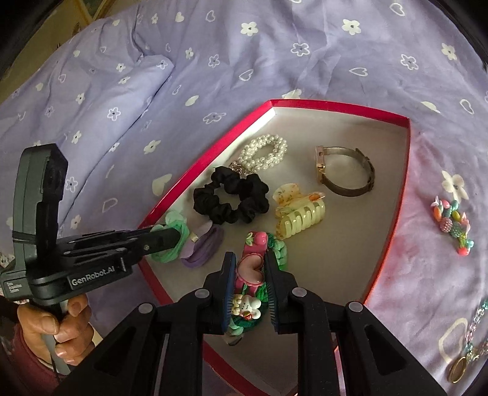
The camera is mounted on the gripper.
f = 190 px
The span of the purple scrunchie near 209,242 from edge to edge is 2.0cm.
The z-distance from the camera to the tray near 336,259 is 12.0cm.
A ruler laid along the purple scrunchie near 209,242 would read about 4.8cm.
